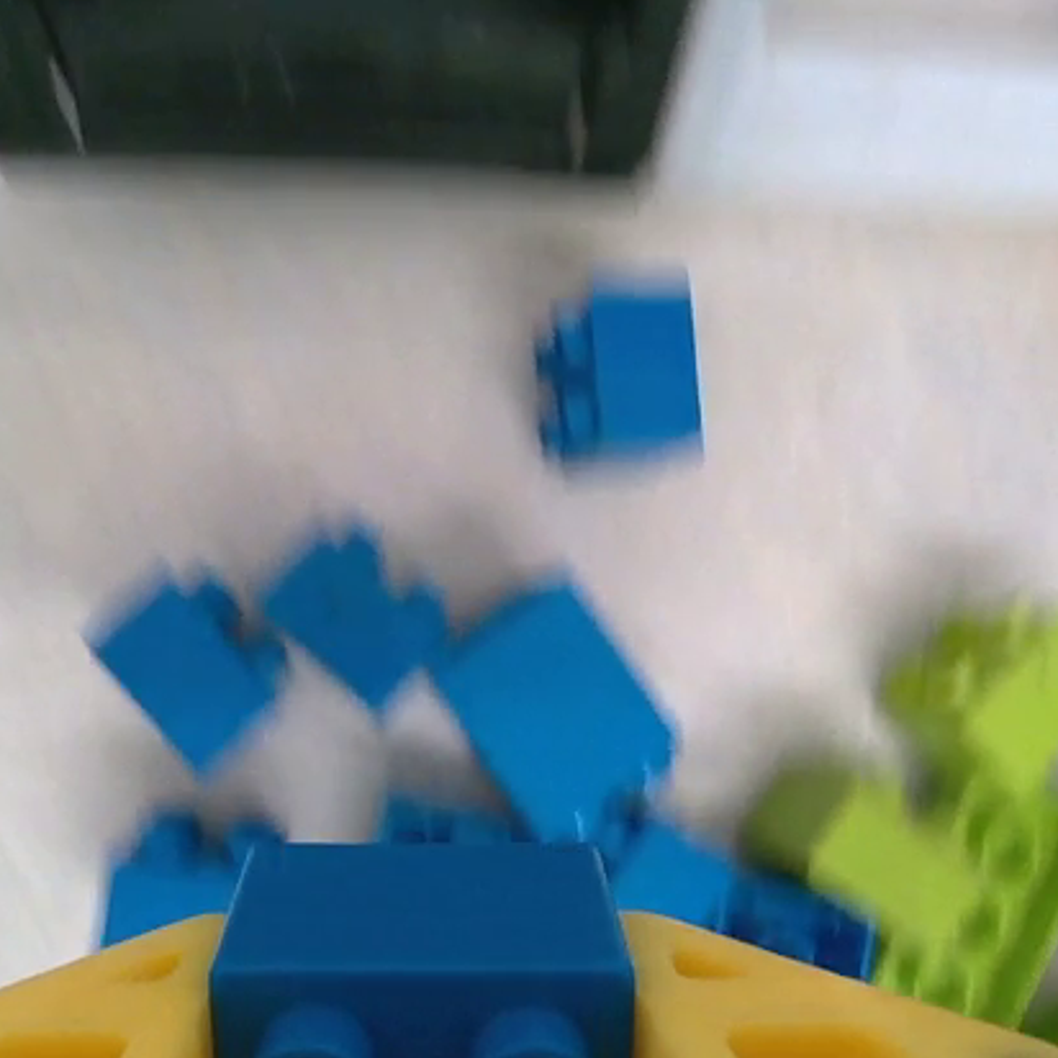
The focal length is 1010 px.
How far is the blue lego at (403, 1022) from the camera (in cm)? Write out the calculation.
Physical size ≈ 3.1 cm
Endpoints: (214, 1022), (633, 1022)
Size in pixels = 633 - 214 = 419 px
Distance from the camera = focal length * physical size / size in pixels = 1010 * 3.1 / 419 = 7.5 cm
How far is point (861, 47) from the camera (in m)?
0.17
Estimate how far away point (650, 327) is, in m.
0.18
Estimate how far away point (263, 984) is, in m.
0.07
